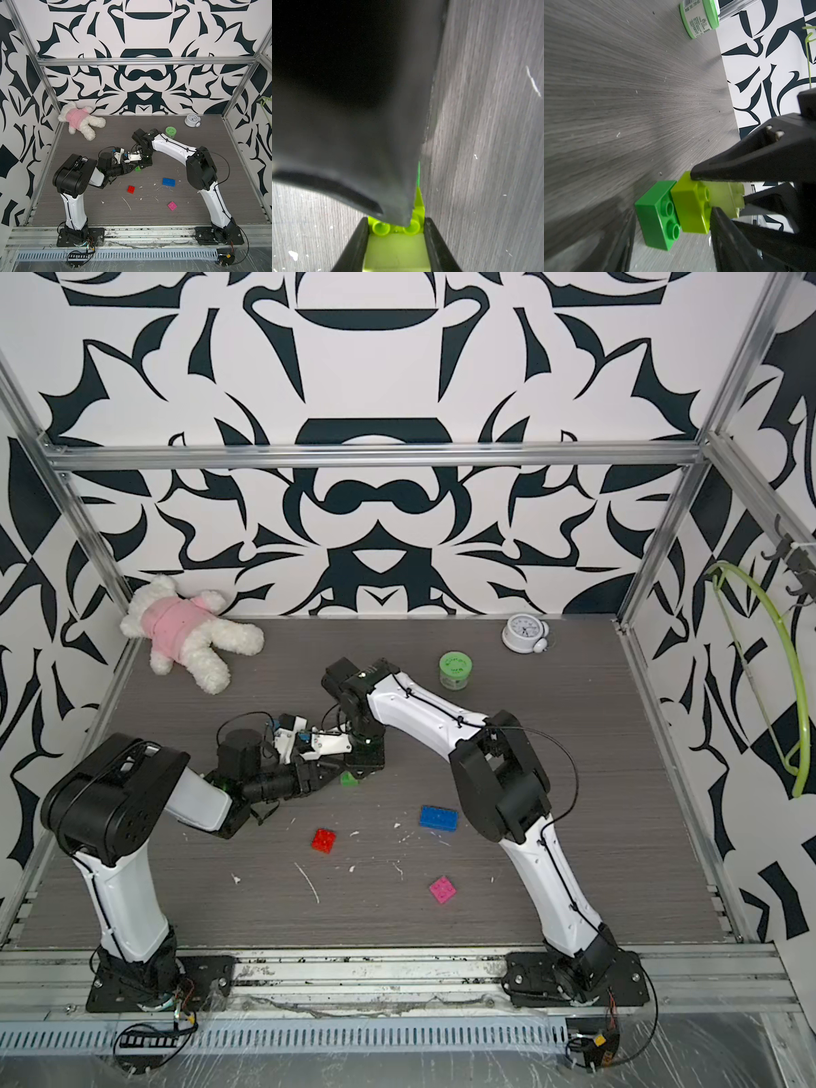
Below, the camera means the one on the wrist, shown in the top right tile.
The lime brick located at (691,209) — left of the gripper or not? no
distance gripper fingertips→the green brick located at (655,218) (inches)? around 0.4 in
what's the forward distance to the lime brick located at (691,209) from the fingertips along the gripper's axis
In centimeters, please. around 0.5 cm
